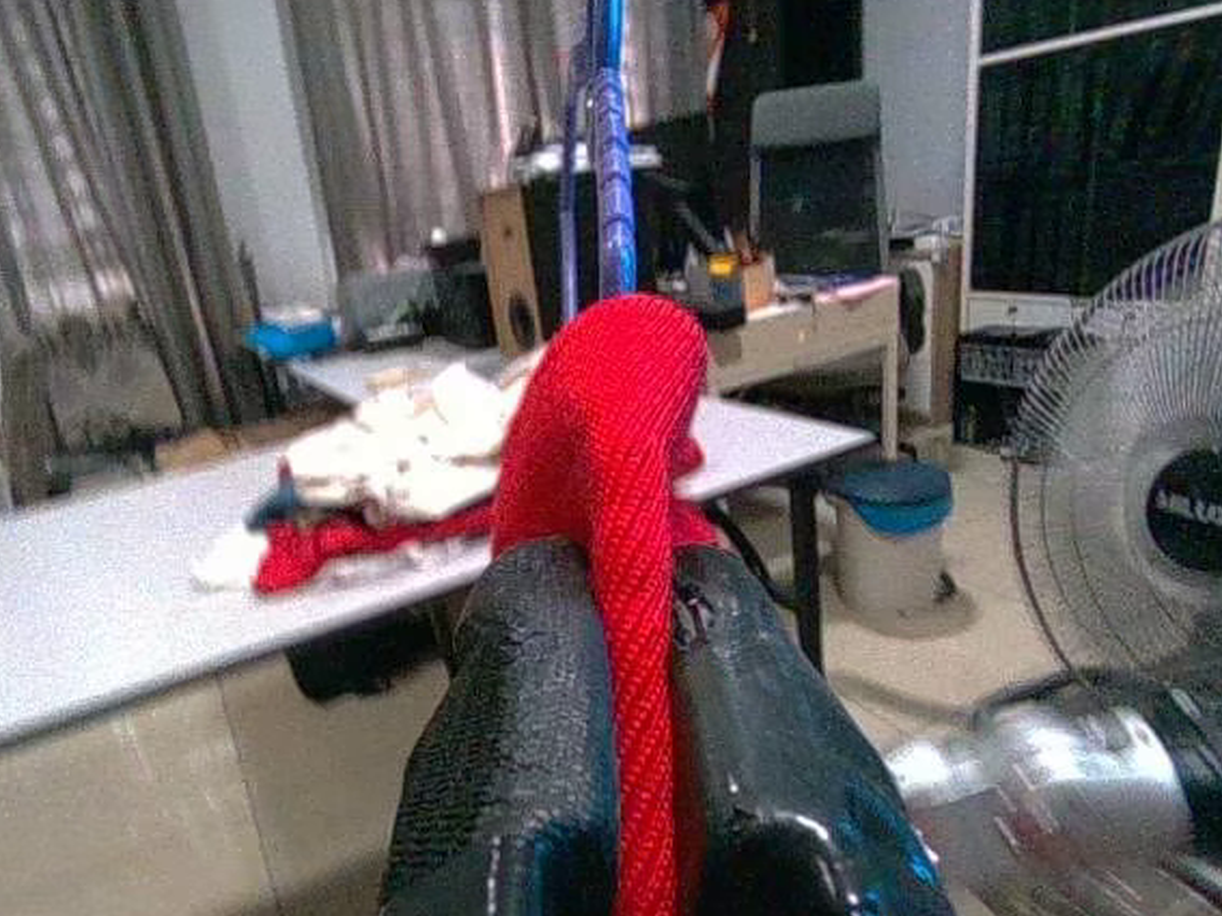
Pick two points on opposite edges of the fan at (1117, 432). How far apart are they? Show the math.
Physical size: about 36.7 cm
Opposite edges: (1117, 279), (1117, 669)
Size in the image = 669 - 279 = 390 px
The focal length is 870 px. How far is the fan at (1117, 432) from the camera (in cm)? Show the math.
Depth = focal length * physical size / size in the image = 870 * 36.7 / 390 = 81.9 cm
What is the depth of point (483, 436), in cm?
102.5
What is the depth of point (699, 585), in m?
0.075
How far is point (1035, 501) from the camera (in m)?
0.848
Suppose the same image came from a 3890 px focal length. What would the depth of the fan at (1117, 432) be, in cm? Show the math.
Depth = focal length * physical size / size in the image = 3890 * 36.7 / 390 = 366.1 cm
